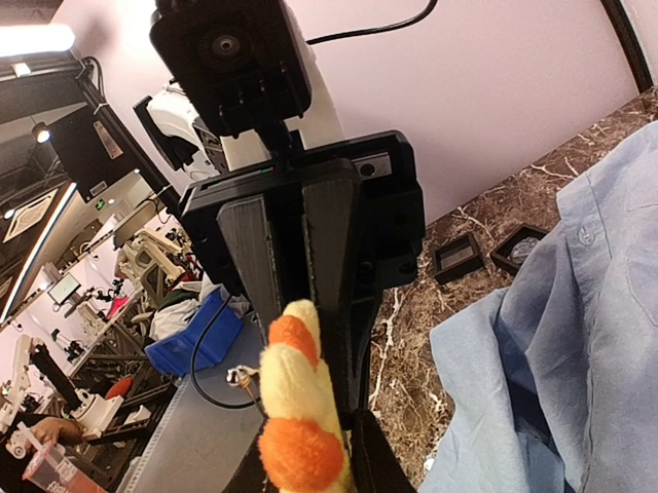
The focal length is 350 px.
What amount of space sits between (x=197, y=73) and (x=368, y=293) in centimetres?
10.4

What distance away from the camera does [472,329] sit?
0.25 meters

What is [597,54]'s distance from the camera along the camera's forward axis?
469mm

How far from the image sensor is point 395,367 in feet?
1.31

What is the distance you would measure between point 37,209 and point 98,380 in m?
3.00

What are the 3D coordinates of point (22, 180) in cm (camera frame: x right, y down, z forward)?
(-412.5, -92.8, 360.5)

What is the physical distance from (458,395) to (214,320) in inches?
23.09

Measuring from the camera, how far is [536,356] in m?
0.19

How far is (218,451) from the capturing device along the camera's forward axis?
458 millimetres

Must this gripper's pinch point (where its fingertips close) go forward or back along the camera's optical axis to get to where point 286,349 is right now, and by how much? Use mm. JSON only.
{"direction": "back", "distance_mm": 24}

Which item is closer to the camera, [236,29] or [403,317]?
[236,29]

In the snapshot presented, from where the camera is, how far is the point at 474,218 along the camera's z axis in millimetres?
547

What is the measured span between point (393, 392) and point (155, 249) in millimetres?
1199

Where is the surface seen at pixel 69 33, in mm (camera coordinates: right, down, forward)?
(-521, -445, 508)

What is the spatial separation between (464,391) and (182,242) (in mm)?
1229

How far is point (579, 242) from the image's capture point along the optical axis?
0.633ft

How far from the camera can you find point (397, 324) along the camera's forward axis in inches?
18.33

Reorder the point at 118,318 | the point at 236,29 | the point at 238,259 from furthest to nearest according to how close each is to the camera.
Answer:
the point at 118,318 > the point at 238,259 > the point at 236,29

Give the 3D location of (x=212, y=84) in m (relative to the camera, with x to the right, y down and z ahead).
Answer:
(-0.031, -0.046, 0.090)

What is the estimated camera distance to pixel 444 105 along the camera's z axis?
56.4 cm

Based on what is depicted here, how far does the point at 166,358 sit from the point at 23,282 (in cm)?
533.2

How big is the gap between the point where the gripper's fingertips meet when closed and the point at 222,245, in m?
0.08

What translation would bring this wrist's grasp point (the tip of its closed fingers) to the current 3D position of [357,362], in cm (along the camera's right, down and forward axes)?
(1.2, -1.4, 1.7)

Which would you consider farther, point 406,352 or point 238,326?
point 238,326

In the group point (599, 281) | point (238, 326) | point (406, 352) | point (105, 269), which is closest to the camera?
point (599, 281)

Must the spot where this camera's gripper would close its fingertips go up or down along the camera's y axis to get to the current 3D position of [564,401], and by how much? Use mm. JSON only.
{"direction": "down", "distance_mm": 44}

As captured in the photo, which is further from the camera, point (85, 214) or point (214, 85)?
point (85, 214)
